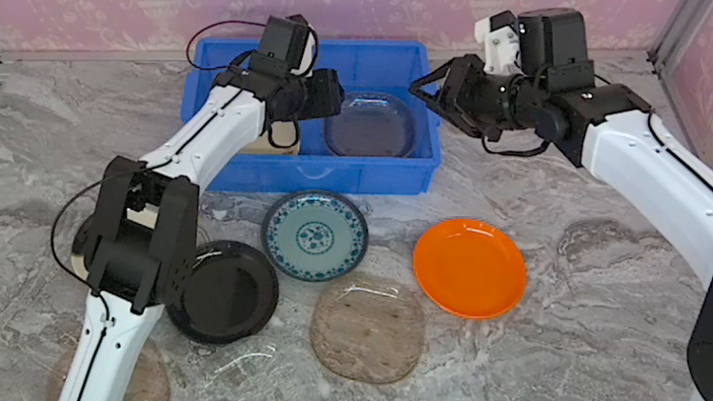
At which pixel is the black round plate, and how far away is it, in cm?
(212, 299), 94.6 cm
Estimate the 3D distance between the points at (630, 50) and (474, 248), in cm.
55.6
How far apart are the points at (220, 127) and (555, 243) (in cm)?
54.3
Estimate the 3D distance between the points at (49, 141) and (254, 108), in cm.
48.0
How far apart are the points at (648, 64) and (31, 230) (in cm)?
106.5
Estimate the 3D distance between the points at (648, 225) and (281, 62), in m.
0.595
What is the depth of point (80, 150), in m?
1.113
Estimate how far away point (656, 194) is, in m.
0.573
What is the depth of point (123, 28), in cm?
123.2
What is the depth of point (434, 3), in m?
1.190
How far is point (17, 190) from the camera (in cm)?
106.3
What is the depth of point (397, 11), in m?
1.201
